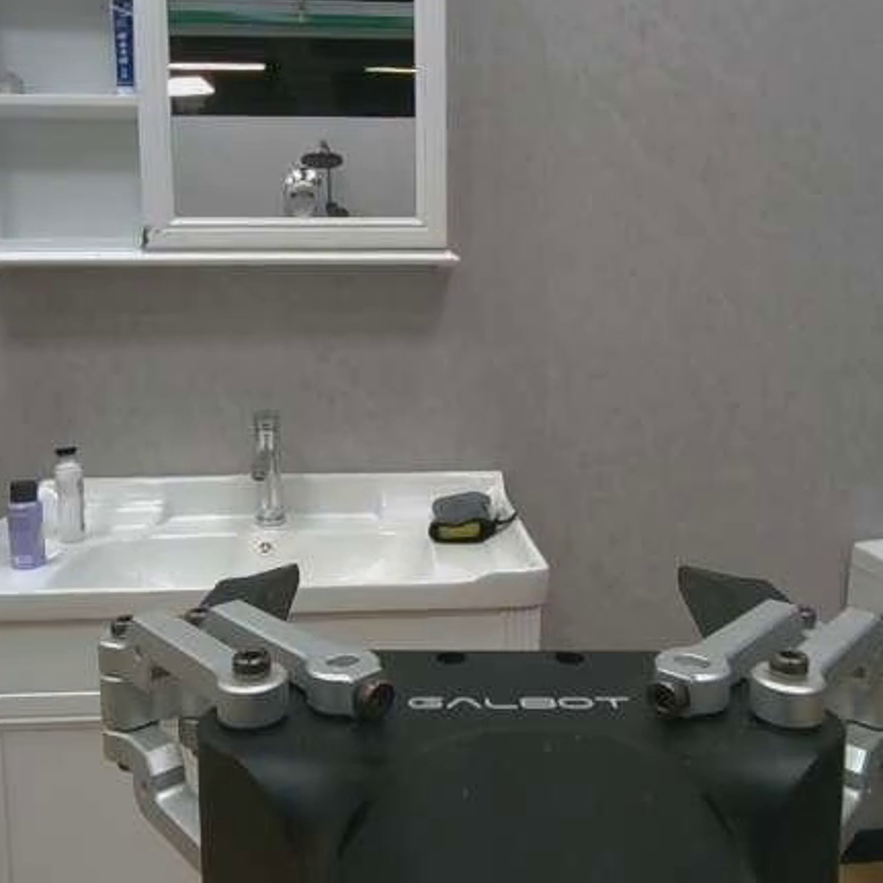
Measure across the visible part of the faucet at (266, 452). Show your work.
Real size ≈ 19.7 cm
Opposite edges: (265, 410), (270, 525)
Apparent size = √((270 - 265)² + (525 - 410)²) = 115 px
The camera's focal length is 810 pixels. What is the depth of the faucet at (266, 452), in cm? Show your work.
Depth = focal length × real size / apparent size = 810 × 19.7 / 115 = 138.8 cm
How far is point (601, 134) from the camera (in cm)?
141.0
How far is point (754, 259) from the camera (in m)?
1.456
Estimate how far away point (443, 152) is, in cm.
128.3
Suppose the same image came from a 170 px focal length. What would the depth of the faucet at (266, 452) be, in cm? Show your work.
Depth = focal length × real size / apparent size = 170 × 19.7 / 115 = 29.1 cm
